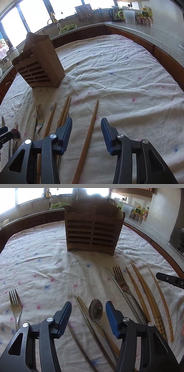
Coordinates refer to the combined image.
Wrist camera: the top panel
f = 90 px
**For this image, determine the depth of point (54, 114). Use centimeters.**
Roughly 17.4 cm.

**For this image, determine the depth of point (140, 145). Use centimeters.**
6.5 cm from the camera.

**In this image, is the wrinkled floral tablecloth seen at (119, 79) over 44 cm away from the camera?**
no

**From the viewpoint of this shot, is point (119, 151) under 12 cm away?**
yes

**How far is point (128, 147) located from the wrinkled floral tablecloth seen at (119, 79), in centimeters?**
The distance is about 16.2 cm.

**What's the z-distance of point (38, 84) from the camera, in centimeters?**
I'd say 24.9 cm.

